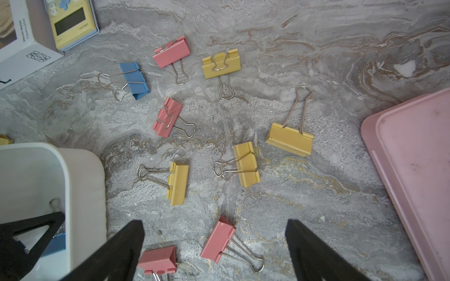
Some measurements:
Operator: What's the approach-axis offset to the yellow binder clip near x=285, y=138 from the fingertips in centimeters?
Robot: Roughly 11.3 cm.
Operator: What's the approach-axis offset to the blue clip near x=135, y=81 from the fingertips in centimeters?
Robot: Roughly 18.2 cm.
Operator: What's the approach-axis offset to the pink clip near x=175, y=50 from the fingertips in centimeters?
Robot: Roughly 18.9 cm.
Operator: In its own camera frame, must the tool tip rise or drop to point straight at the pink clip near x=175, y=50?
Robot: Up.
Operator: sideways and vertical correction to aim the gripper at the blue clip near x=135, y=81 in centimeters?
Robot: 12.3 cm to the left, then 5.4 cm up.
